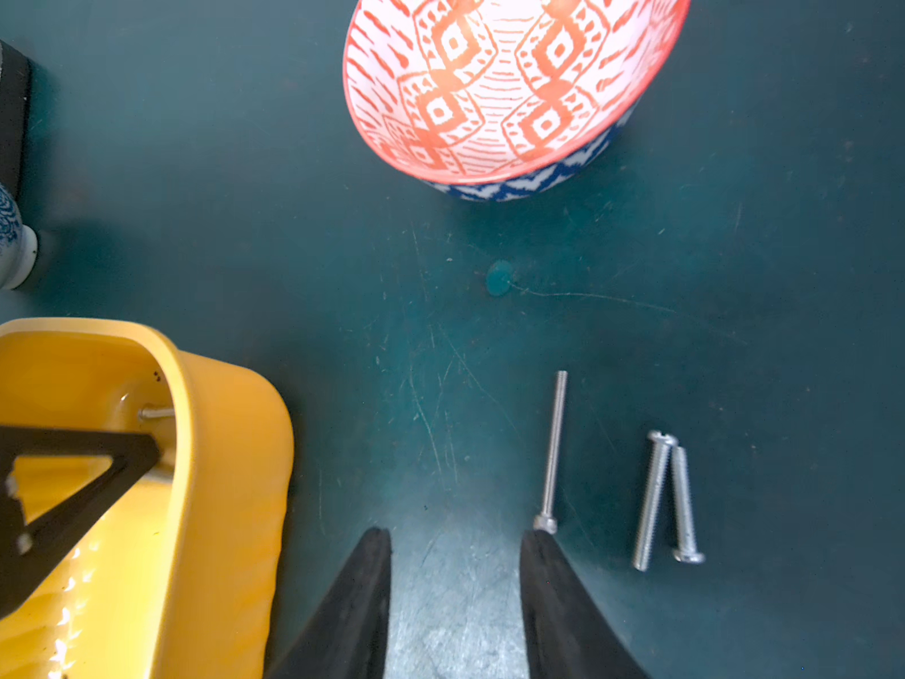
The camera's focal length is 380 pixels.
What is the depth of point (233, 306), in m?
0.220
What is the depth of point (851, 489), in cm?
11.9
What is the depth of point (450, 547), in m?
0.155
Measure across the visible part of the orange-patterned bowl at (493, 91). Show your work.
Real span ≈ 9.8 cm
Edges: (347, 100), (637, 100)
Apparent span = 637 - 347 = 290 px
